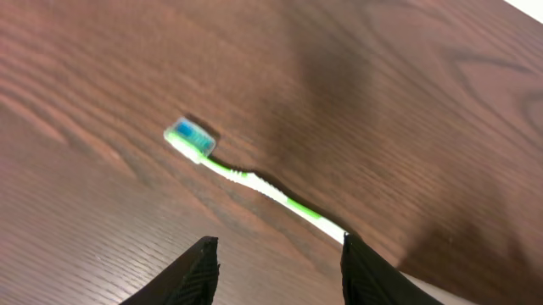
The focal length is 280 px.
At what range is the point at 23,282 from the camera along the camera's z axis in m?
0.194

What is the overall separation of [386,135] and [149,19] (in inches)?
9.34

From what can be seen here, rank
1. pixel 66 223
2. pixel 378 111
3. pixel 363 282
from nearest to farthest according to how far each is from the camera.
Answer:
pixel 363 282
pixel 66 223
pixel 378 111

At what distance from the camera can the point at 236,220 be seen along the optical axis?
0.736 ft

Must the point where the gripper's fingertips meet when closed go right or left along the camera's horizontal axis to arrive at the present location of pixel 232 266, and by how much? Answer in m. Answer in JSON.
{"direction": "left", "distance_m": 0.033}

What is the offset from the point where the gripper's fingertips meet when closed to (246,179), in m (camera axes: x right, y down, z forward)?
(-0.022, -0.012, 0.133)

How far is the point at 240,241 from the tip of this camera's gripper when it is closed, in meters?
0.135

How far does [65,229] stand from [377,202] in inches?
9.90

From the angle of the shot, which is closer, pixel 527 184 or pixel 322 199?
pixel 322 199

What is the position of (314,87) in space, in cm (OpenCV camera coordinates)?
(3.7, -6.0, 25.4)

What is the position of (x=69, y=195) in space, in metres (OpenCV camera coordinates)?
(-0.156, 0.032, 0.208)

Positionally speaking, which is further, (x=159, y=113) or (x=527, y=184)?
(x=527, y=184)

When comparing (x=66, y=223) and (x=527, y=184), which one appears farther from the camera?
(x=527, y=184)

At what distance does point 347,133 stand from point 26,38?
0.279 metres

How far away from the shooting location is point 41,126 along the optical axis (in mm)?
212

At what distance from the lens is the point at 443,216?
9.99 inches

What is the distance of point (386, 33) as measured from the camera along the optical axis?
275 millimetres

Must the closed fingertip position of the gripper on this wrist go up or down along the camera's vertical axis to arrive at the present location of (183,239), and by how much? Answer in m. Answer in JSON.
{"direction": "down", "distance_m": 0.034}

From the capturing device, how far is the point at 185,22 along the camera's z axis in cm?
24.4

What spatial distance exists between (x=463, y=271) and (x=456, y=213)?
0.172 feet

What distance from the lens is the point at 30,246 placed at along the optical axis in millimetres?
198

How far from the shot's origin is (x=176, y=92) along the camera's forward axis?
0.233 m

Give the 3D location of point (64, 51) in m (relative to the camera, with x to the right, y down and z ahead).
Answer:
(-0.172, -0.084, 0.224)

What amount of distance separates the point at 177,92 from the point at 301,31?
128 mm

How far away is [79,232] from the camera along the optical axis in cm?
20.5

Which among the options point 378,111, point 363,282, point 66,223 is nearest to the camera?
point 363,282

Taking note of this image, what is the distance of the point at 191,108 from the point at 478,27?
313 mm
